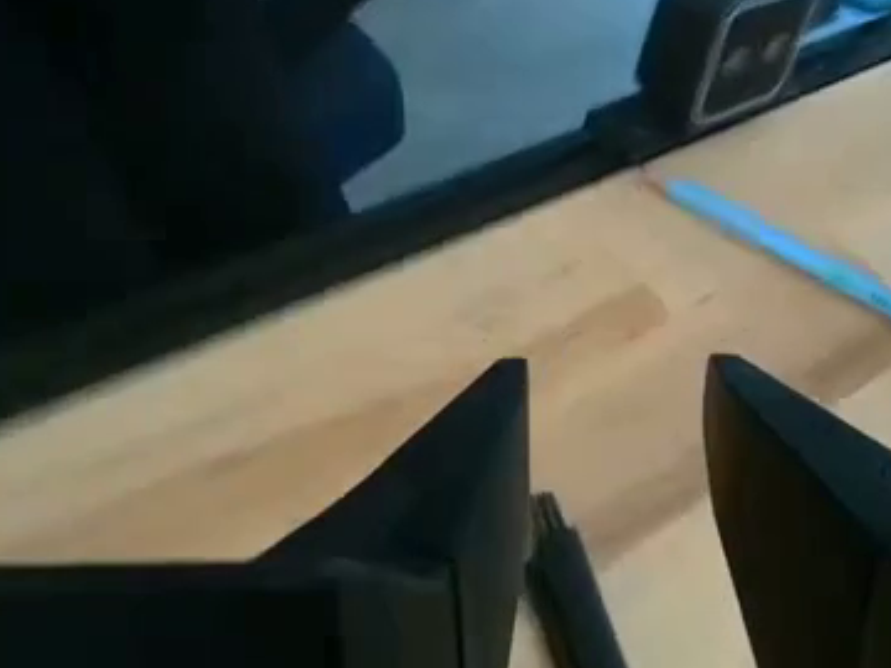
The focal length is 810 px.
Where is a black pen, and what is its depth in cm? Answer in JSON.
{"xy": [575, 609], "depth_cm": 16.6}
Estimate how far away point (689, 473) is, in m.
0.194
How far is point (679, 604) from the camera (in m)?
0.174
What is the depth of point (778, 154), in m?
0.270
